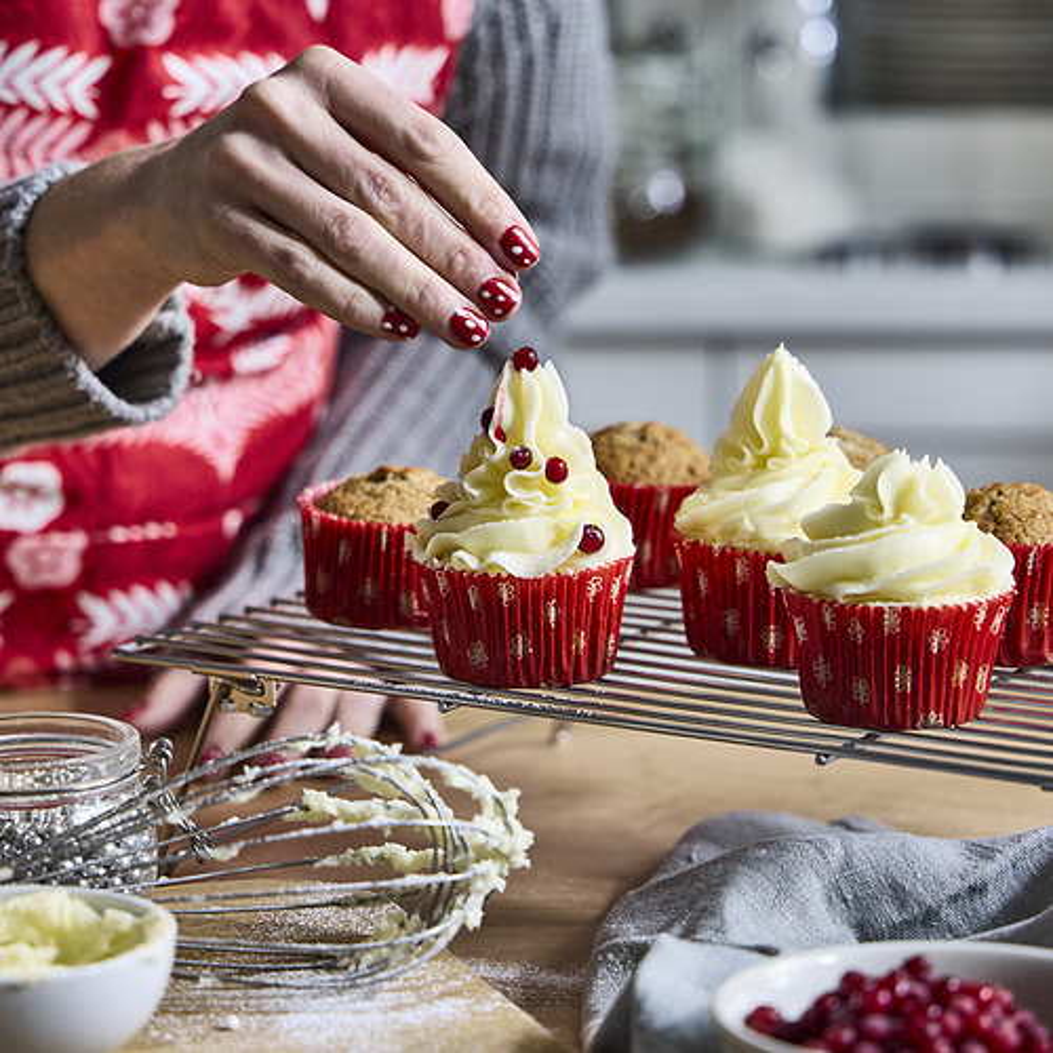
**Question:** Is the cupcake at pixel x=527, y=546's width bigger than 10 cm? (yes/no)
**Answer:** no

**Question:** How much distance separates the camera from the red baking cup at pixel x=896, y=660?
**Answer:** 76.5 cm

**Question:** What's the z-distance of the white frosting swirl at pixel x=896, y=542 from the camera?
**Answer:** 75.8 cm

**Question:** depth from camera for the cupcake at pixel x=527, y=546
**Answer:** 81.0 cm

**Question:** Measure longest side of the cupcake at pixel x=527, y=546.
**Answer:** 10.6 cm

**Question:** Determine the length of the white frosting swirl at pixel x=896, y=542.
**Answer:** 6.5 cm

